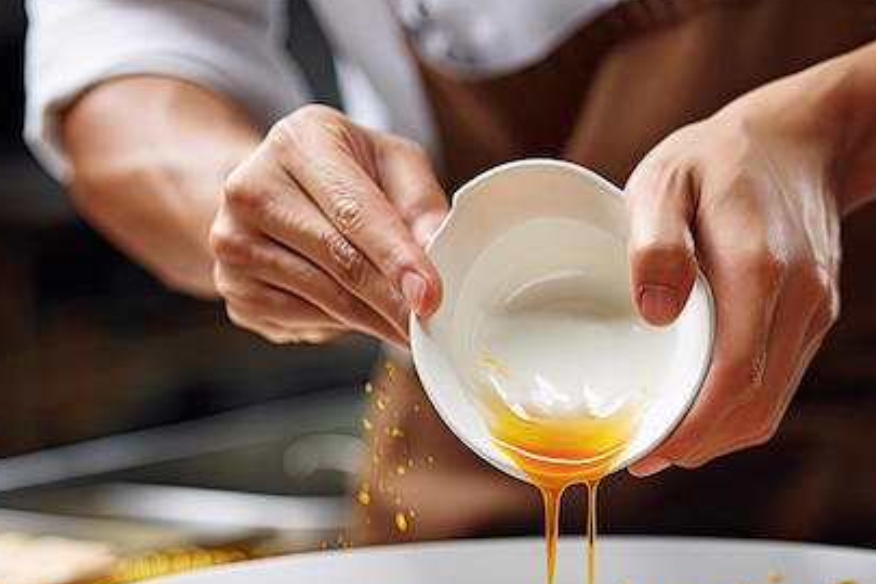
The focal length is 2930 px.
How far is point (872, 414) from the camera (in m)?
1.045
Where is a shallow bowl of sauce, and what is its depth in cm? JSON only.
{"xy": [550, 327], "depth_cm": 86.0}
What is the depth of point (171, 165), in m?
1.035
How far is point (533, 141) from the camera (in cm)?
106.7
